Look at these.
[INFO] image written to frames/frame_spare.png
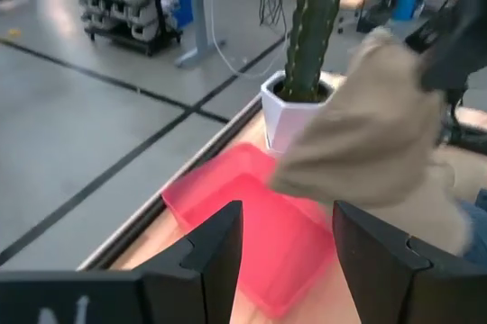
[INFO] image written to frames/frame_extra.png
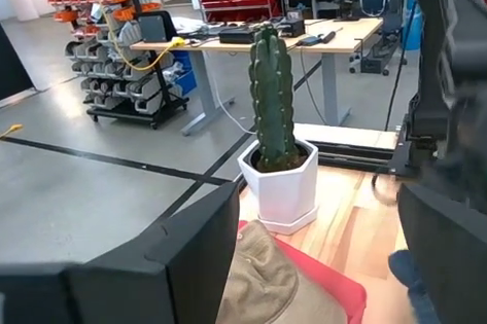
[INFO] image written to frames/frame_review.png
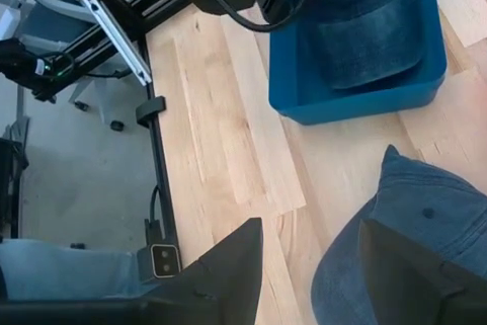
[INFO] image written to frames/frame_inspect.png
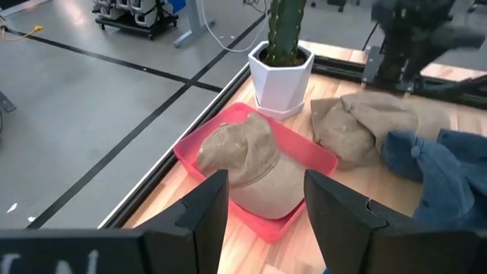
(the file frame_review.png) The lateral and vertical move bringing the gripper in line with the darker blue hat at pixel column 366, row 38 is 0.08 metres to the right and 0.07 metres up.
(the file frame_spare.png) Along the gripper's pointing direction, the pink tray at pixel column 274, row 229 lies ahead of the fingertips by 0.33 metres.
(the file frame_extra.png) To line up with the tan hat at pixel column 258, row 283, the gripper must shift left.
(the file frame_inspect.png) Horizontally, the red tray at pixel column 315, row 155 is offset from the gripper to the right.
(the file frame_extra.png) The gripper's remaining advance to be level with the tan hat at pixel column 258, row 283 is 0.23 metres.
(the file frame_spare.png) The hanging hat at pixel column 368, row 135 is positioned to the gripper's right.
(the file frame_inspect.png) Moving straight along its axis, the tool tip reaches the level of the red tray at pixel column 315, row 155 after 0.33 metres.
